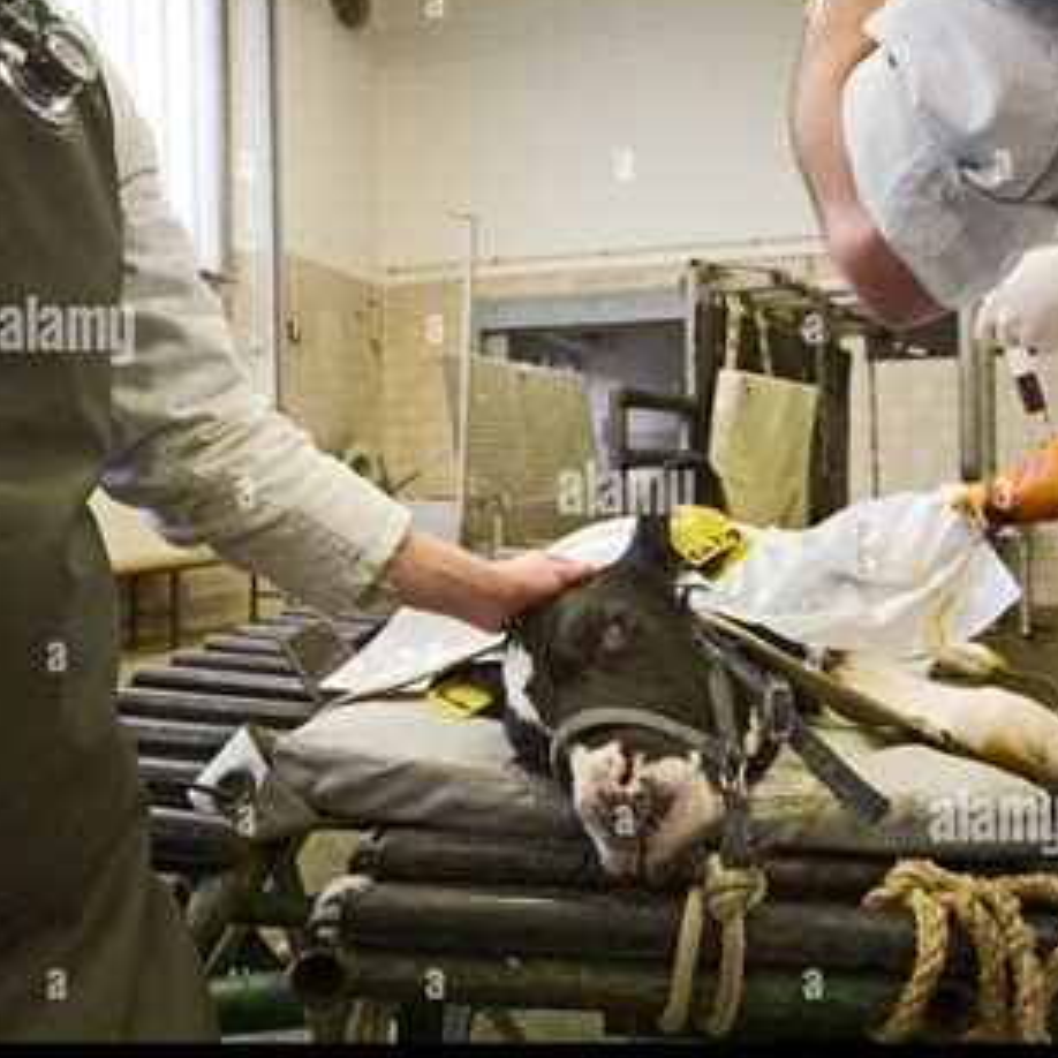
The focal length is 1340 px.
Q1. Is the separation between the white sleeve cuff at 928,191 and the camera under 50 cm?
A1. no

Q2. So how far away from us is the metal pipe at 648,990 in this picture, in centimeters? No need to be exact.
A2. 120 cm

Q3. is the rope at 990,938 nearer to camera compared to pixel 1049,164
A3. no

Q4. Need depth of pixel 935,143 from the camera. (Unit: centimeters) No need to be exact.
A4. 84 cm

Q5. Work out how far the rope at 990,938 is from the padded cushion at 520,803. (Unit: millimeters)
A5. 467 mm

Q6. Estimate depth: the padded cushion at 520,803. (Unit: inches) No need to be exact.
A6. 53 in

